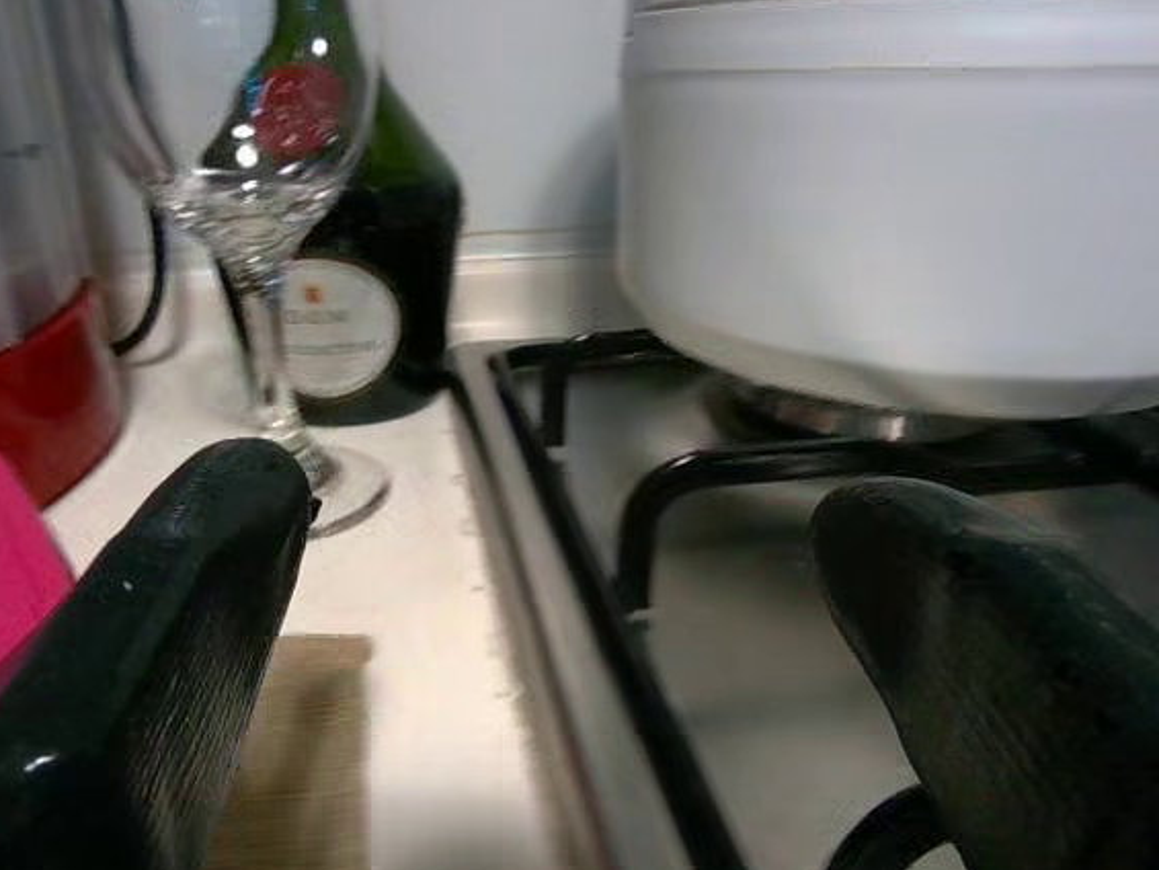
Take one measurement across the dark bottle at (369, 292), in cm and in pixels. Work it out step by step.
True size ≈ 12.4 cm
Endpoints: (355, 422), (392, 87)
Size in the image = sqrt((392 - 355)^2 + (422 - 87)^2) = 337 px
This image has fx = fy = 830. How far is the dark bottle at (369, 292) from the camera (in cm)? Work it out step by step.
Distance = focal length * true size / size in the image = 830 * 12.4 / 337 = 30.5 cm
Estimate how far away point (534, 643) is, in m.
0.19
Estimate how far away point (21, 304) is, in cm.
25.3
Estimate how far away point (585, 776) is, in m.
0.15
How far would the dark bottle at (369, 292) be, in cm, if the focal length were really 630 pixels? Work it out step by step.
Distance = focal length * true size / size in the image = 630 * 12.4 / 337 = 23.2 cm
